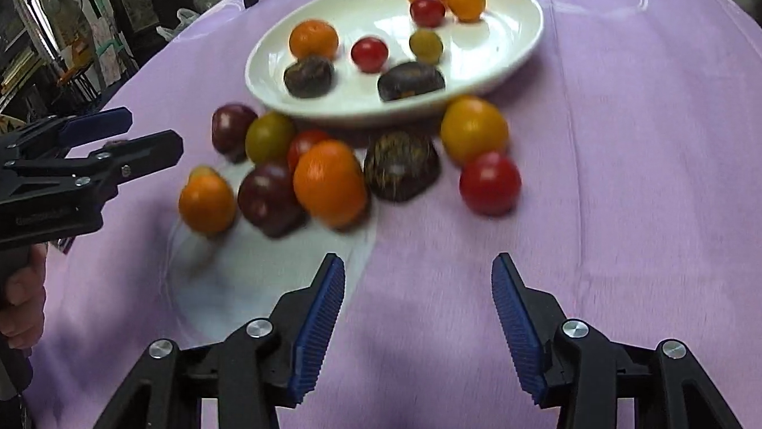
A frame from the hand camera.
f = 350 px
Can the hand, opened 70mm, get around the red tomato near (490, 182)? Answer yes or no.
=> yes
